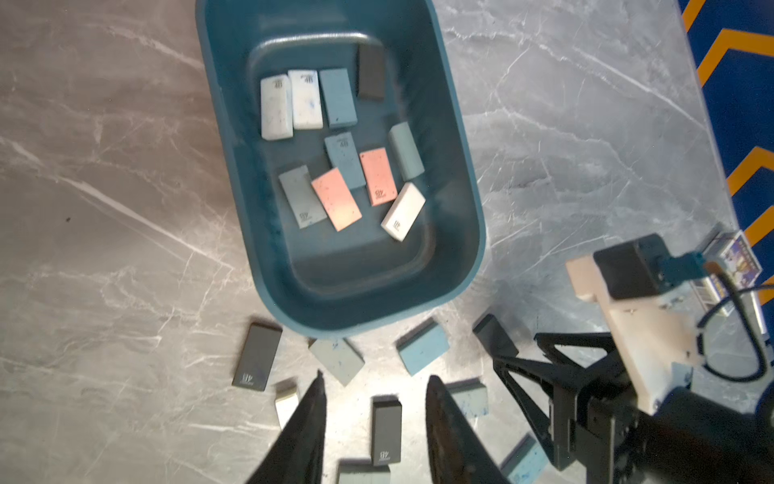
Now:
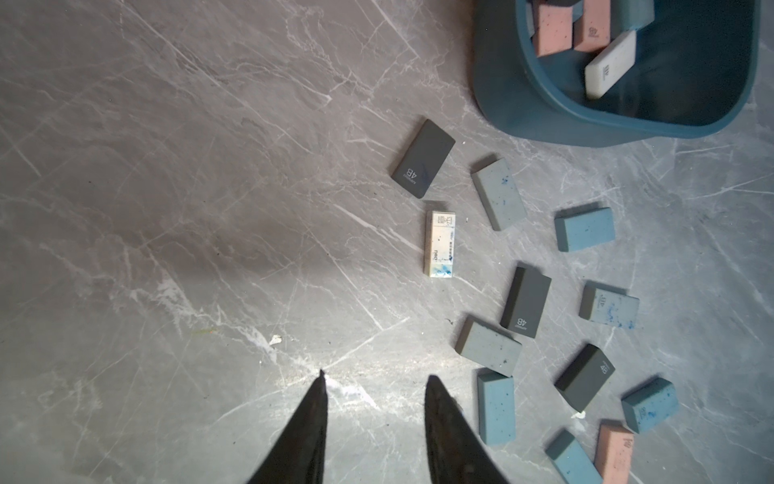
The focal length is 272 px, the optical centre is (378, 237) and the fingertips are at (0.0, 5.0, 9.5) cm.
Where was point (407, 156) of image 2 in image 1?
[239, 364]
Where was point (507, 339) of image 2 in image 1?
[375, 473]
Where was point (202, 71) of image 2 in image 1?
[32, 366]
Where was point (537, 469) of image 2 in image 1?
out of view
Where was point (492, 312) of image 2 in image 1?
[361, 450]
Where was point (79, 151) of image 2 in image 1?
out of view
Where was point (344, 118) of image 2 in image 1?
[178, 348]
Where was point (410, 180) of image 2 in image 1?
[247, 384]
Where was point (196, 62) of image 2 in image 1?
[24, 361]
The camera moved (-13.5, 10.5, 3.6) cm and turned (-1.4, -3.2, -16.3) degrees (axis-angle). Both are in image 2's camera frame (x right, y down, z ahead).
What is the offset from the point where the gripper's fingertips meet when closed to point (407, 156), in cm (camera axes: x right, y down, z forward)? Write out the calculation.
Same point in image 1: (239, 364)
Lens distortion: small
Corrected for the turn = (239, 364) rotated by (1.4, 3.2, 16.3) degrees = (231, 312)
Disparity in x = 231 - 407 = -176 px
Pixels from centre = 231 - 378 = -147 px
Depth = (focal length · move right - pixels from centre · move ahead) / disparity = (272 · (-13.5) - (-147) · 3.6) / (-176) = (-3672 - (-529.2)) / (-176) = -3142.8 / (-176) = 17.9 cm
Right of the camera ≈ 1.9 cm
Down from the camera ≈ -5.0 cm
From the fingertips = (right, down, depth) - fingertips = (1.9, -5.0, 17.9) - (0.0, 5.0, 9.5) = (1.9, -10.0, 8.4) cm
If I closed now, would that point be between the fingertips? no
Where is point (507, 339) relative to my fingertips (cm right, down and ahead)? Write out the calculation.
Same point in image 1: (375, 473)
Lens distortion: small
Corrected for the turn = (375, 473) rotated by (1.4, 3.2, 16.3) degrees = (326, 452)
Disparity in x = 326 - 507 = -181 px
Pixels from centre = 326 - 378 = -52 px
Depth = (focal length · move right - pixels from centre · move ahead) / disparity = (272 · (-13.5) - (-52) · 3.6) / (-181) = (-3672 - (-187.2)) / (-181) = -3484.8 / (-181) = 19.3 cm
Right of the camera ≈ 9.1 cm
Down from the camera ≈ 6.8 cm
From the fingertips = (right, down, depth) - fingertips = (9.1, 6.8, 19.3) - (0.0, 5.0, 9.5) = (9.1, 1.8, 9.8) cm
If I closed now, would that point be between the fingertips? no
